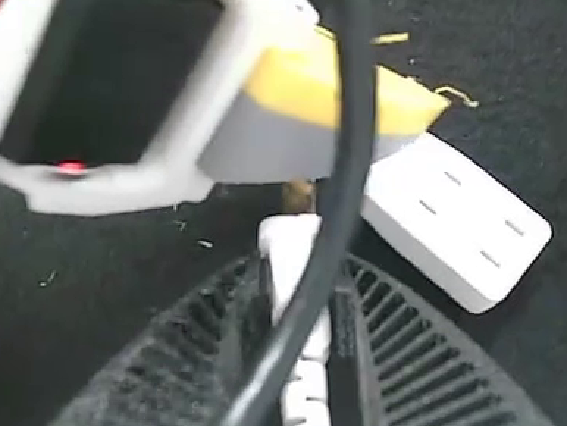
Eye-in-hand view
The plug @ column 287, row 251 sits 11.8 cm from the camera.
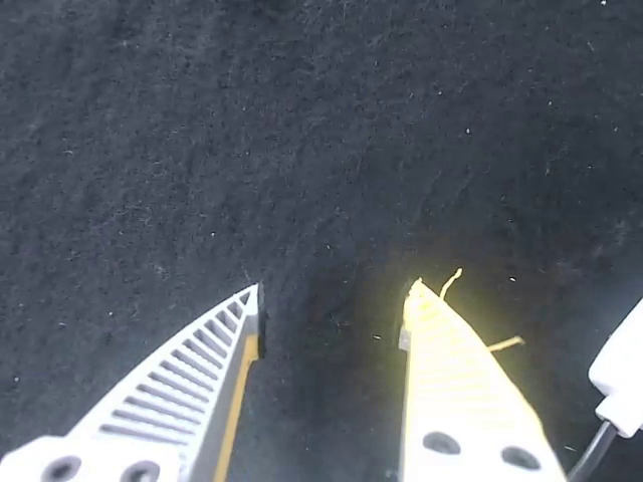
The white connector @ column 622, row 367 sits 15.1 cm from the camera.
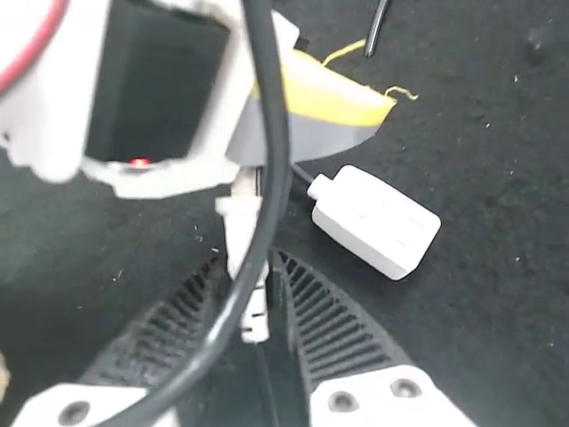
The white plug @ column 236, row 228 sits 12.1 cm from the camera.
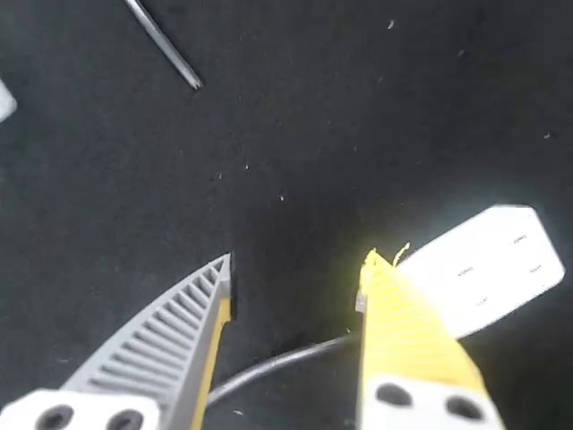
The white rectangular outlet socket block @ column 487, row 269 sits 13.4 cm from the camera.
